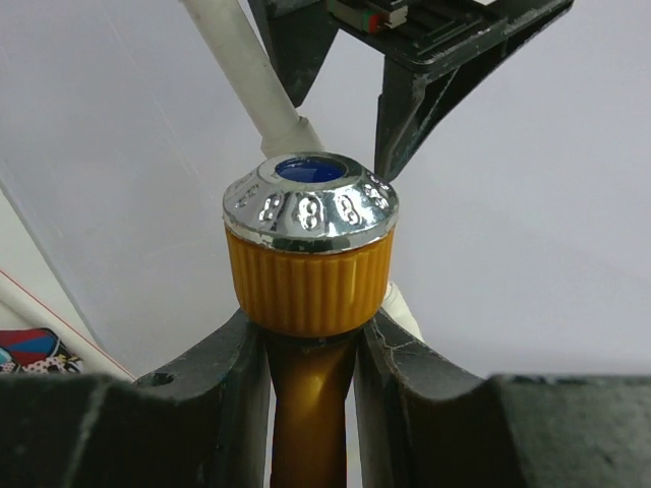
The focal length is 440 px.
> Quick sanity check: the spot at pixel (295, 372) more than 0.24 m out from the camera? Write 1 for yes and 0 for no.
0
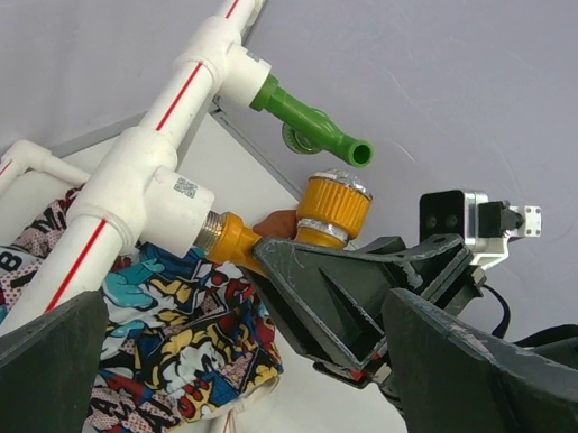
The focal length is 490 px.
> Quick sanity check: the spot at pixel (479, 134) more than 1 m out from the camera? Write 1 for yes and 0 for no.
0
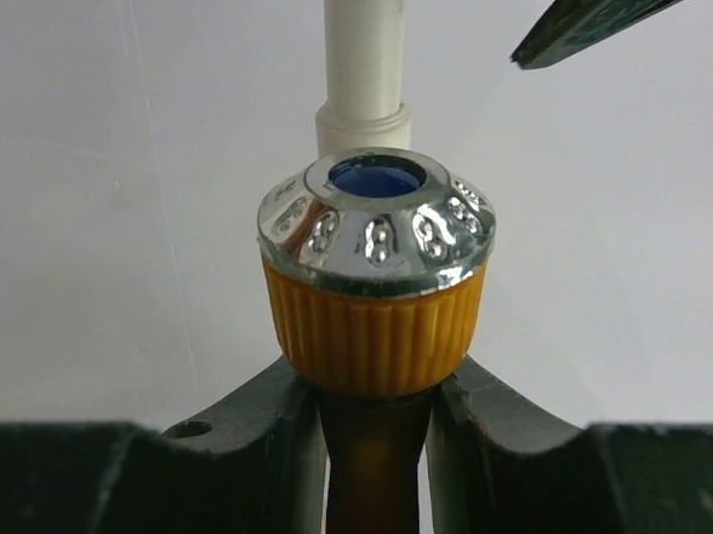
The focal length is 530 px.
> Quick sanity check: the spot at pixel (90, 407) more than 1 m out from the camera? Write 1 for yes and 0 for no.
0
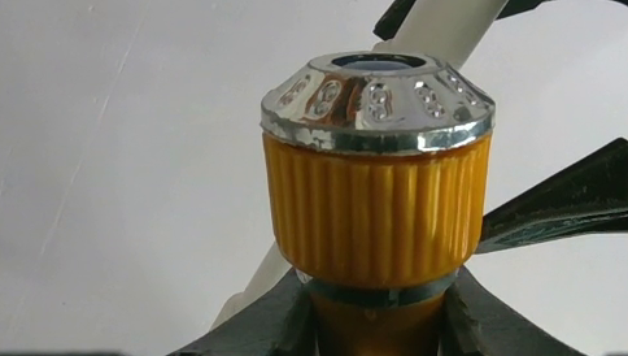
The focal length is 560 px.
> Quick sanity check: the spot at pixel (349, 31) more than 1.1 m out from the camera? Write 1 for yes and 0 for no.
0
